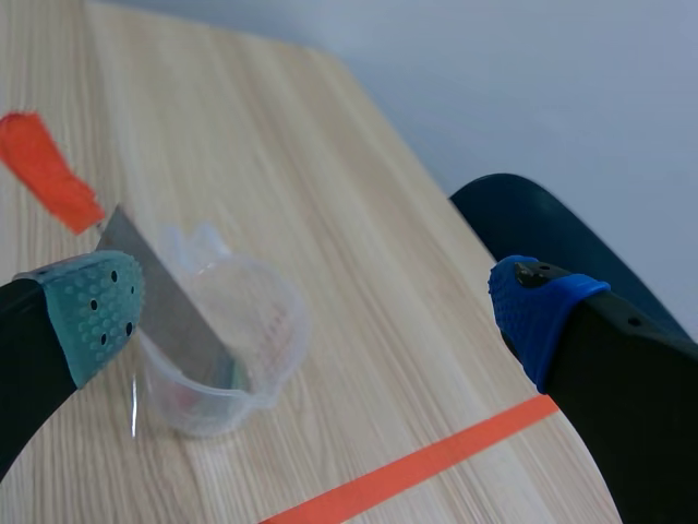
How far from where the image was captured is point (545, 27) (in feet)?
2.224

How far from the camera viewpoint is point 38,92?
407 millimetres

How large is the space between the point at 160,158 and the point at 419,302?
0.293m

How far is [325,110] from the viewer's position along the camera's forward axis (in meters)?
0.613

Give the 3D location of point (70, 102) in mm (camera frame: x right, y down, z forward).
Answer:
(-281, -155, 416)

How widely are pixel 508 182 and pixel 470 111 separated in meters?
0.277

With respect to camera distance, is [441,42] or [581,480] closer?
[581,480]

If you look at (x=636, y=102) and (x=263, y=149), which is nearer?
(x=263, y=149)

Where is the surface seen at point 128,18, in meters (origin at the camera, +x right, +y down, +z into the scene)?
(-0.304, -0.323, 0.564)

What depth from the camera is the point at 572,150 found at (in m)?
0.812

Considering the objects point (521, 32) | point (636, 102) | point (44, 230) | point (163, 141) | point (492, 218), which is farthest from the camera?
point (636, 102)

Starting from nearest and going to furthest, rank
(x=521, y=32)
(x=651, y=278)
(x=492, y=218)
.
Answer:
(x=492, y=218) < (x=521, y=32) < (x=651, y=278)

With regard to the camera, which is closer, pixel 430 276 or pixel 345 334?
pixel 345 334

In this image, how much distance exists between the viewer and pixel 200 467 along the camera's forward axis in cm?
25.7

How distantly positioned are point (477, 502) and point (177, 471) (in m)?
0.216

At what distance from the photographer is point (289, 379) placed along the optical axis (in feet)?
1.055

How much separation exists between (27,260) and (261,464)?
0.216 meters

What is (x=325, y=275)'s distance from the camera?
1.331 feet

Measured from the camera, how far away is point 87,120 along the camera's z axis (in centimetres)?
41.0

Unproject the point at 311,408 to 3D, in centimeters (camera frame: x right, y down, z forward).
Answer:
(-3.2, 10.9, 31.3)

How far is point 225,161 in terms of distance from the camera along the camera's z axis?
45.3 centimetres

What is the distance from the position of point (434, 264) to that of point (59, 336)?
0.429m

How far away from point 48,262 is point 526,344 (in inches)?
12.99
